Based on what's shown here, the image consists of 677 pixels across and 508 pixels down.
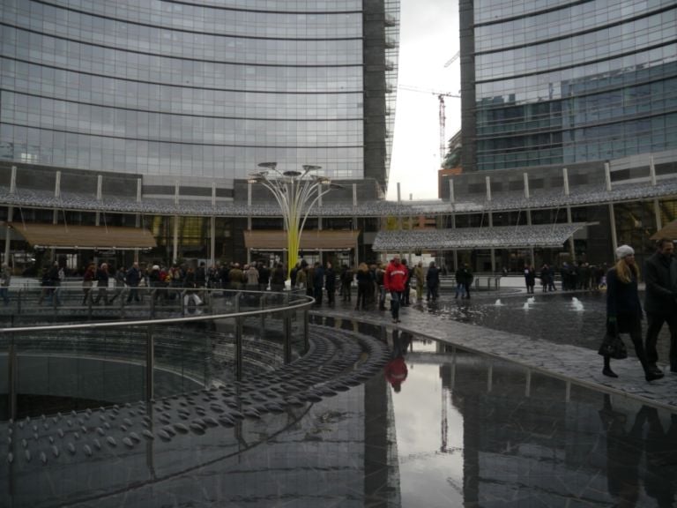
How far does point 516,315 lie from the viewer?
1513cm

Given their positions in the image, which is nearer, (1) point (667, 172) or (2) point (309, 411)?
(2) point (309, 411)

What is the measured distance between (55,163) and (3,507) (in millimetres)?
55729

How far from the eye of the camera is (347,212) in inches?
1959

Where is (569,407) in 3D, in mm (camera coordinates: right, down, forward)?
(2499, 1661, 5254)

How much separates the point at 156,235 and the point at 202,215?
17.5 ft

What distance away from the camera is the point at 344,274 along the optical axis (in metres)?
22.1

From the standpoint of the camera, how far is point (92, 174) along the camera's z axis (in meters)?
51.7

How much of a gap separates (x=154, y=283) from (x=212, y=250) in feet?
90.7

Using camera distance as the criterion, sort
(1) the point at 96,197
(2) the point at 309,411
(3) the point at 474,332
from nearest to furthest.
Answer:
1. (2) the point at 309,411
2. (3) the point at 474,332
3. (1) the point at 96,197

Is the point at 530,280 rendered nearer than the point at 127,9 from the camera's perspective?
Yes

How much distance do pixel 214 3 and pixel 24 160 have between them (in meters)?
29.1

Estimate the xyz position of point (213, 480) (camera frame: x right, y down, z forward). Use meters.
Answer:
(-0.91, 1.65, 3.55)

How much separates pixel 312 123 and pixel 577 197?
31.3m

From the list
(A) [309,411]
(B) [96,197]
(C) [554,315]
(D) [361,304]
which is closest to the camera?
(A) [309,411]

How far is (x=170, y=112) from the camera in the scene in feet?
188

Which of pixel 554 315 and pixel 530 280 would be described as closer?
pixel 554 315

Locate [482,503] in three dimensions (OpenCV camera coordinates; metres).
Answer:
(0.95, 1.65, 3.22)

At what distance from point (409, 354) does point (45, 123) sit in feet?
180

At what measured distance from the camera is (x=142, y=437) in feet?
14.6

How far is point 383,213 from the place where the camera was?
49.9 meters

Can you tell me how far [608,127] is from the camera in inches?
2034

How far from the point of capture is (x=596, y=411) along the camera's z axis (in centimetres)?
511
